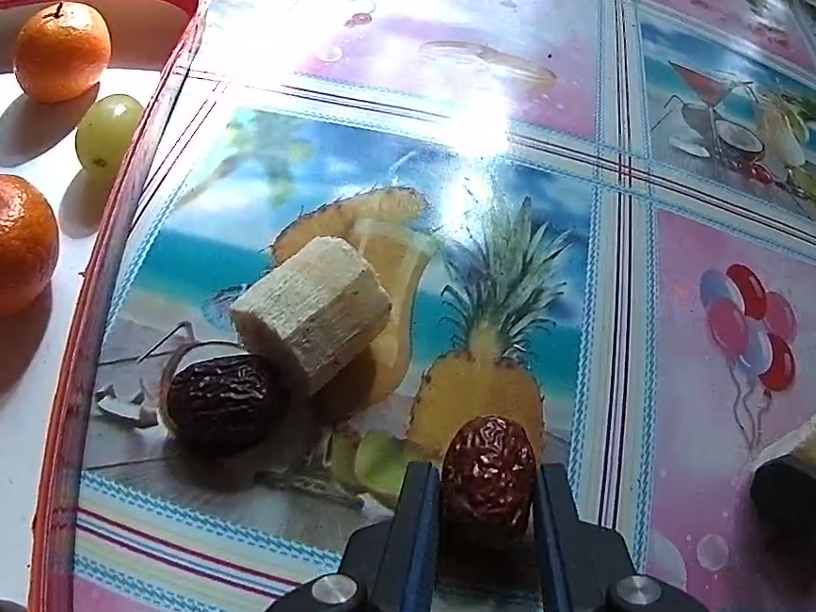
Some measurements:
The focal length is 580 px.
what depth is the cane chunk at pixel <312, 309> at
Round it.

12cm

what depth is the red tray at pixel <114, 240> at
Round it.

12cm

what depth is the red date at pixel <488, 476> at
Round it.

12cm

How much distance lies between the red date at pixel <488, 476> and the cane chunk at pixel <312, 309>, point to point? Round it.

5cm

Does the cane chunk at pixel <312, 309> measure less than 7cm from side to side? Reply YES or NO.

YES

